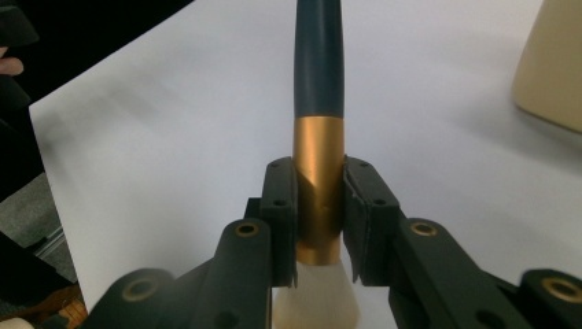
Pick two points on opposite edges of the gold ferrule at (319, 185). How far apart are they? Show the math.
Real span ~ 4.3 cm
Edges: (319, 117), (319, 263)
Apparent span = 263 - 117 = 146 px
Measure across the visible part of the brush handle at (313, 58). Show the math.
Real span ~ 1.3 cm
Edges: (295, 58), (342, 58)
Apparent span = 342 - 295 = 47 px
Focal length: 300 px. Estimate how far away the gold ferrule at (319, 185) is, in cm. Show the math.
Distance from the camera = focal length * real span / apparent span = 300 * 4.3 / 146 = 8.8 cm
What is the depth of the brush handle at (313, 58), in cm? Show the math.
Distance from the camera = focal length * real span / apparent span = 300 * 1.3 / 47 = 8.3 cm
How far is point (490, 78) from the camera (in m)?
0.217
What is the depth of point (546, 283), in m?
0.054
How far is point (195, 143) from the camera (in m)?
0.269
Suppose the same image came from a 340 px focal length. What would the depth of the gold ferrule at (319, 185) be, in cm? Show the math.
Distance from the camera = focal length * real span / apparent span = 340 * 4.3 / 146 = 10.0 cm
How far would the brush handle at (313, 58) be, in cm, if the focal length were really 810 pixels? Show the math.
Distance from the camera = focal length * real span / apparent span = 810 * 1.3 / 47 = 22.4 cm
